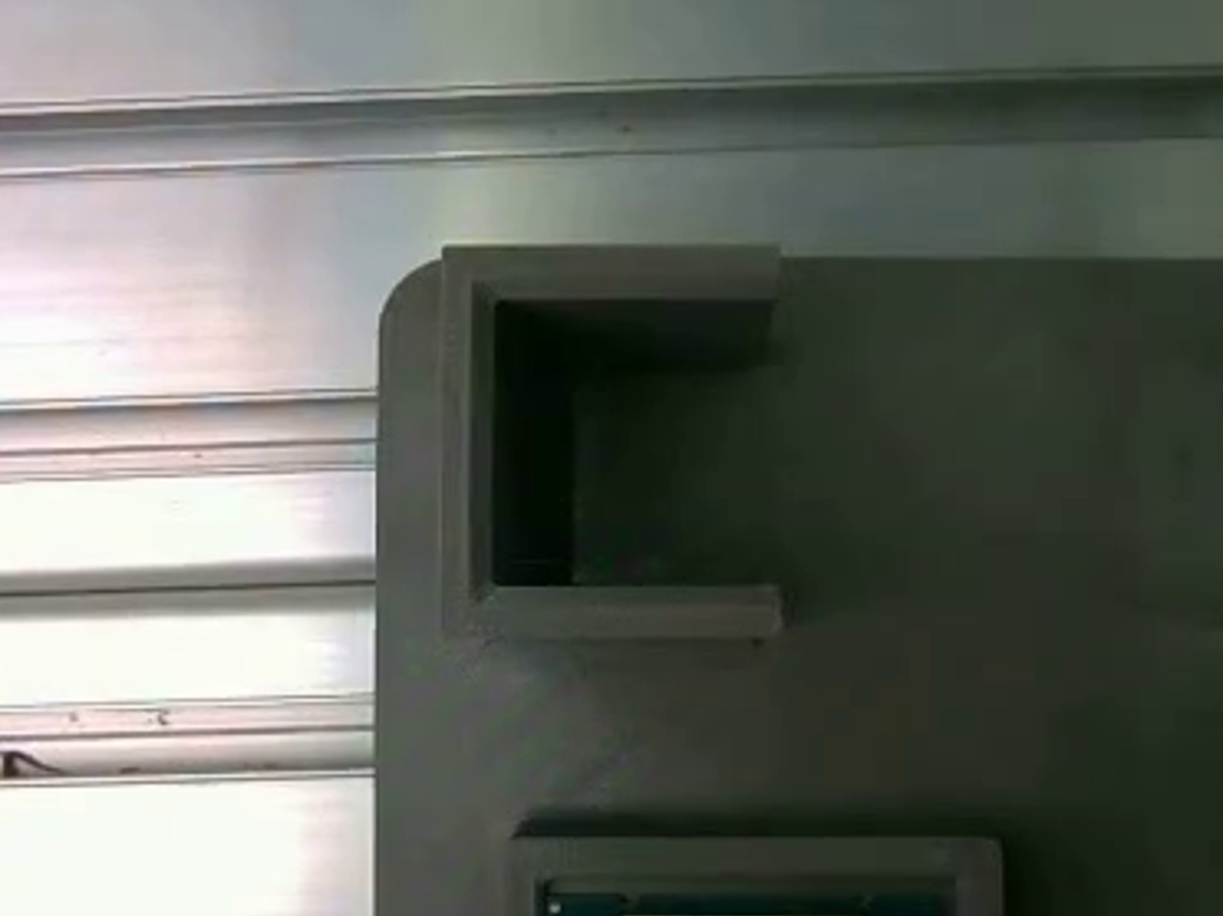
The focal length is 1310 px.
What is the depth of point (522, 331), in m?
0.138
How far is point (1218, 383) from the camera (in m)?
0.164
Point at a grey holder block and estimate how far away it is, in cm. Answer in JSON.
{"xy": [568, 344], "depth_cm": 14.8}
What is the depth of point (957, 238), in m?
0.171
